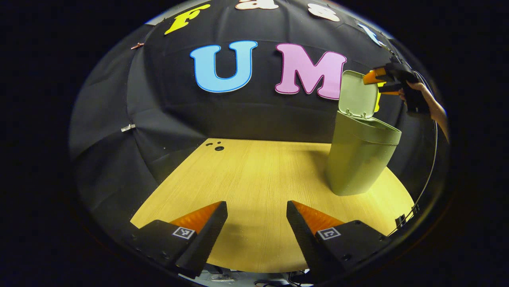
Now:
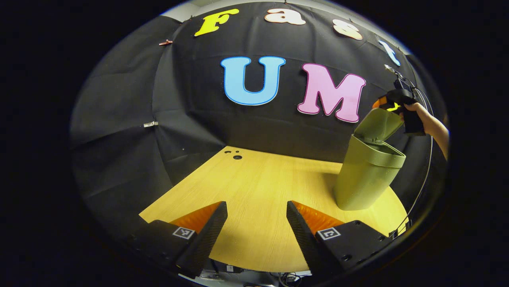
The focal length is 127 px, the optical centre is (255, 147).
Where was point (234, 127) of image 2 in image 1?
[211, 117]
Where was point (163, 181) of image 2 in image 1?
[148, 183]
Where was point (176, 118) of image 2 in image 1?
[153, 117]
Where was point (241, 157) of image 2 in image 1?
[223, 148]
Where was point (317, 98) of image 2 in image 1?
[295, 77]
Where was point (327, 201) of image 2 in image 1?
[320, 187]
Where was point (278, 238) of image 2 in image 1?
[271, 232]
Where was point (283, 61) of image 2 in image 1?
[255, 44]
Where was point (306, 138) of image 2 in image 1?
[289, 121]
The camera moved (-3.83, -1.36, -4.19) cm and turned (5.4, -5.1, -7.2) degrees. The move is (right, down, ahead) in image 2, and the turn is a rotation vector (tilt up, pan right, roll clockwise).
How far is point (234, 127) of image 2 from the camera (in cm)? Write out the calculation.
In image 1: (211, 117)
Lens distortion: too large to triangulate
Depth by eye: about 77.1 cm
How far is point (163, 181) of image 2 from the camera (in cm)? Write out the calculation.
In image 1: (148, 183)
Lens distortion: too large to triangulate
Depth by eye: about 71.9 cm
